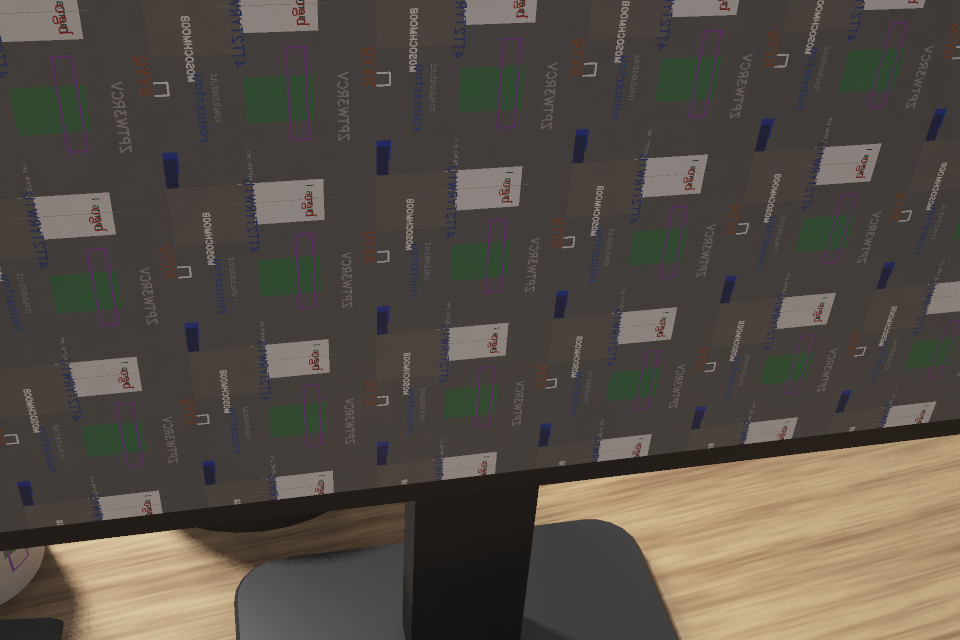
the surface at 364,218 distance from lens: 38.5 centimetres
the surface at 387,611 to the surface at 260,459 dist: 17.6 centimetres
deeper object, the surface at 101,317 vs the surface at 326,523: the surface at 326,523
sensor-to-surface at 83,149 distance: 34.8 centimetres
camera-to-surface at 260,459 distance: 44.2 centimetres
